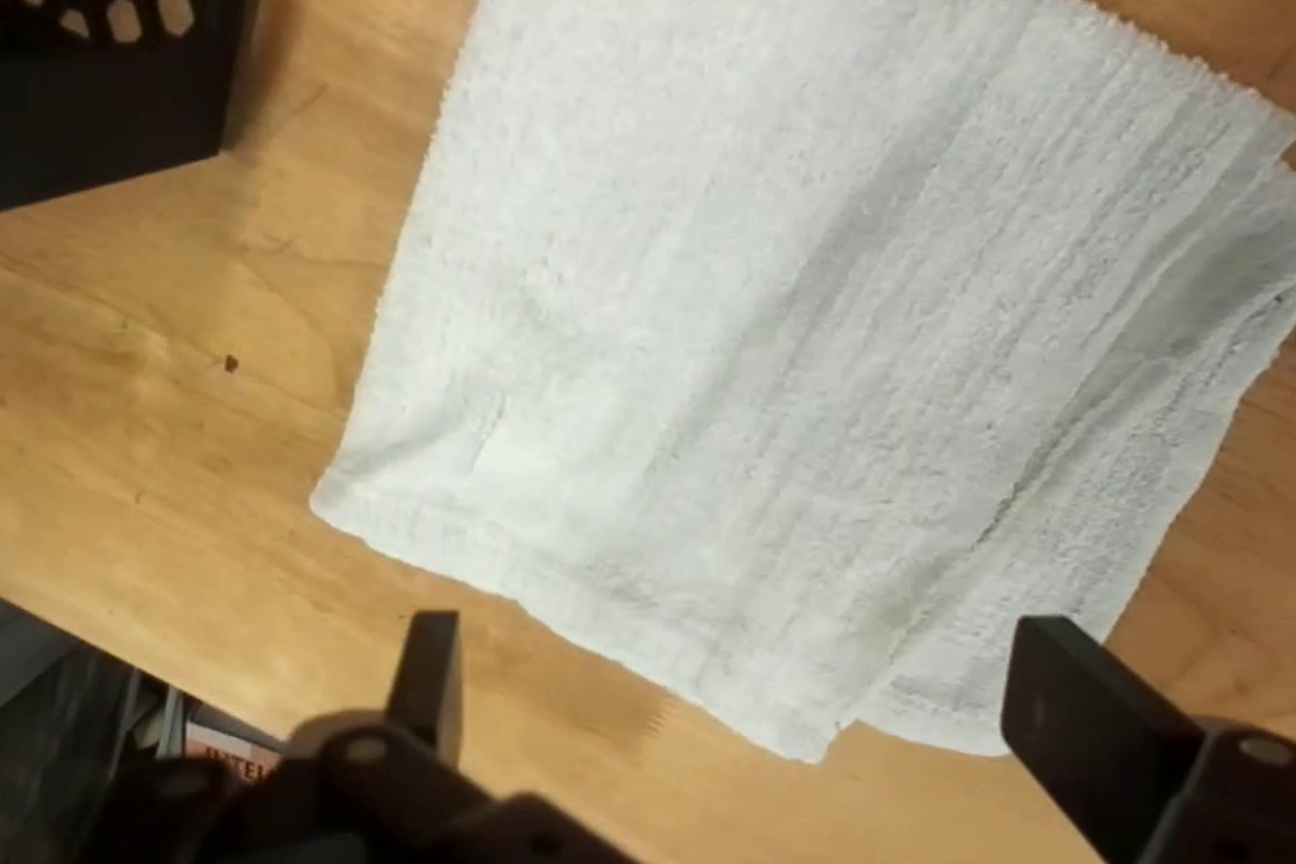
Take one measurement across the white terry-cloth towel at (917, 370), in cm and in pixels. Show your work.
Physical size: about 21.8 cm
Endpoints: (439, 127), (1180, 505)
Size in pixels = sqrt((1180 - 439)^2 + (505 - 127)^2) = 832 px
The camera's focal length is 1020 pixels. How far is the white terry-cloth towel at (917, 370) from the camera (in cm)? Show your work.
Distance from the camera = focal length * physical size / size in pixels = 1020 * 21.8 / 832 = 26.7 cm
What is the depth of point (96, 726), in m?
1.582
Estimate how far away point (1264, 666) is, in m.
0.284
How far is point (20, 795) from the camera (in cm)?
137.1
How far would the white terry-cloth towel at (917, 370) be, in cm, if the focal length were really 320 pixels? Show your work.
Distance from the camera = focal length * physical size / size in pixels = 320 * 21.8 / 832 = 8.4 cm
